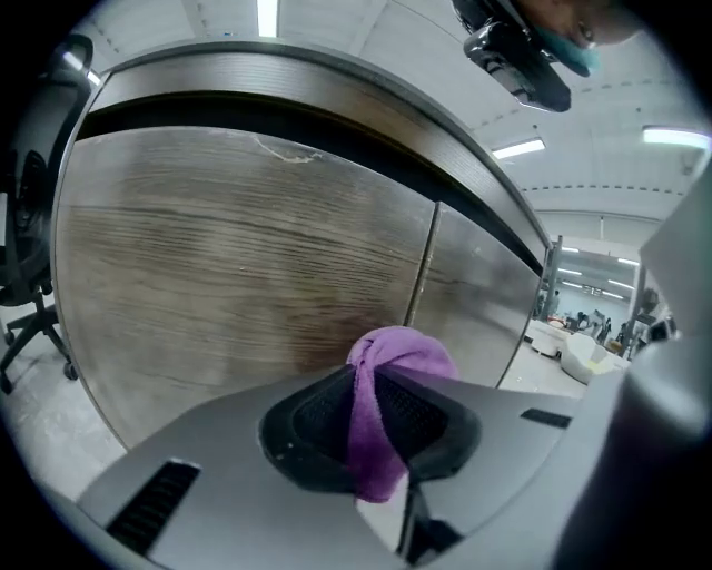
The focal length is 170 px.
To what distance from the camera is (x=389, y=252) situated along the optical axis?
12.6 cm

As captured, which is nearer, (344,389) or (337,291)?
(344,389)

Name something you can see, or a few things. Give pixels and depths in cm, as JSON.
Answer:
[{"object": "purple cloth", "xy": [396, 360], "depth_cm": 10.6}, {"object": "wood-grain cabinet doors", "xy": [223, 278], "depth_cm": 8.9}]

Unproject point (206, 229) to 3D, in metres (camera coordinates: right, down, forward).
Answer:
(-0.093, -0.033, 0.079)

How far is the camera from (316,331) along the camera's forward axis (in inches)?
4.71

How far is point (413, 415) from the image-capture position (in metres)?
0.065

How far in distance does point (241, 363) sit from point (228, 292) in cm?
5.5

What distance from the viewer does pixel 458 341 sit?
18.9 cm

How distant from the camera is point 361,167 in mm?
104

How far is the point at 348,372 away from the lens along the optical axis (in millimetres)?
94

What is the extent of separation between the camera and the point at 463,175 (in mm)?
132

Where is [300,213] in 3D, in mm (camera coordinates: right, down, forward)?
(-37, -45, 98)

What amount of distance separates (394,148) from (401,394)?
16.5 centimetres

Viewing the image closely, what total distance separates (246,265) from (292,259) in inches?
1.15

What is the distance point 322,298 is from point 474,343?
0.224 meters

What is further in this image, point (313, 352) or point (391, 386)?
point (313, 352)

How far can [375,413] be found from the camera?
0.096 meters
